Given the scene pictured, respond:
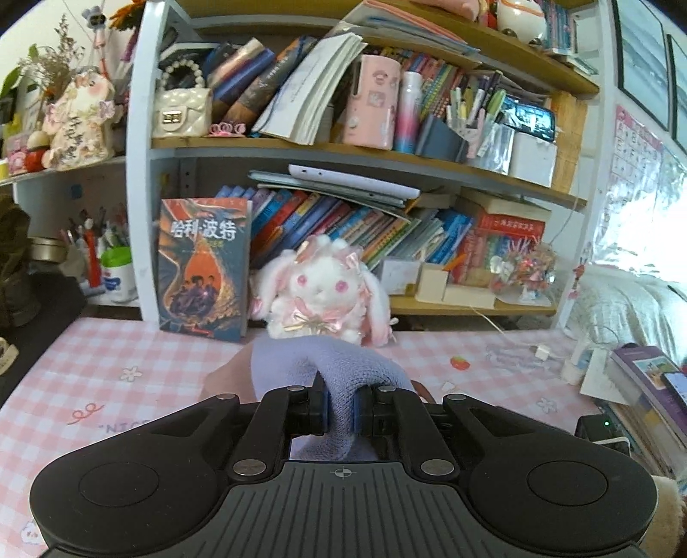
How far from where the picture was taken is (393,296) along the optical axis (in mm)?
638

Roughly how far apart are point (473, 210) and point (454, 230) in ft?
0.255

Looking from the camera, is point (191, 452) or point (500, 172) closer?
point (191, 452)

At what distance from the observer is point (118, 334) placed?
18.12 inches

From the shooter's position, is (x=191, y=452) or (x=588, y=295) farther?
(x=588, y=295)

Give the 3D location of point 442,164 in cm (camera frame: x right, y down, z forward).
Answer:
(16.5, -22.3, 49.2)

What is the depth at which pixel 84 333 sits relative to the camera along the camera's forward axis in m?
0.441

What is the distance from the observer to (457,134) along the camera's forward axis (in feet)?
1.543

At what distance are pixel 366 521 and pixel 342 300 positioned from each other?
1.421 feet

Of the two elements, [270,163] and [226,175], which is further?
[226,175]

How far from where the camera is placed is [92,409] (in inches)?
12.02

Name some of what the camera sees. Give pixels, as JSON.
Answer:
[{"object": "lavender garment", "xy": [326, 365]}]

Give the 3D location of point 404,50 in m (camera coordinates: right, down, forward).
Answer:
(0.109, -0.447, 0.450)

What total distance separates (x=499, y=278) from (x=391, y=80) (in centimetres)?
46.0

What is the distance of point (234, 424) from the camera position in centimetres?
8.3

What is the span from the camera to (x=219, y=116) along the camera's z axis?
45.9 cm

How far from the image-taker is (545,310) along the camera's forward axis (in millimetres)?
673

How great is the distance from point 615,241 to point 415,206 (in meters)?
1.023
